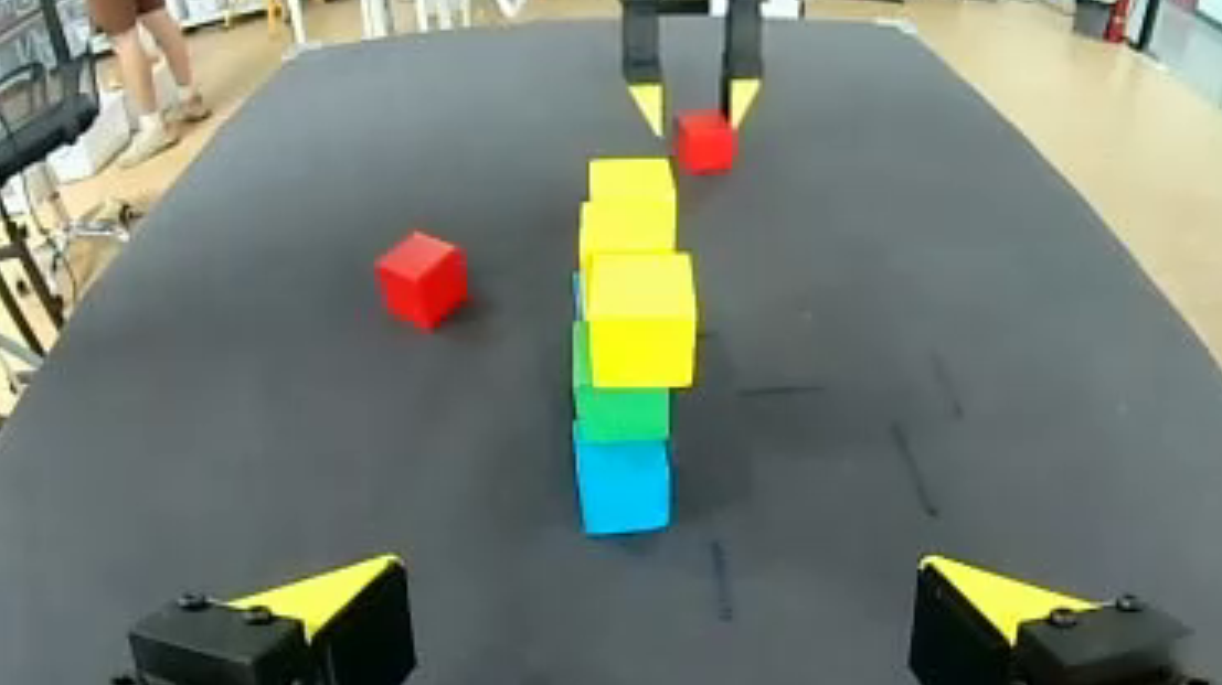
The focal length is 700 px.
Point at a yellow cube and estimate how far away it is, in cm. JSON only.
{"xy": [640, 296], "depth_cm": 20.1}
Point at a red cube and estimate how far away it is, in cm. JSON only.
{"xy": [418, 273], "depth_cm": 30.5}
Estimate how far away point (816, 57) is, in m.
0.611
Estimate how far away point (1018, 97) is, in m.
2.590
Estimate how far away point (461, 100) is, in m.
0.524
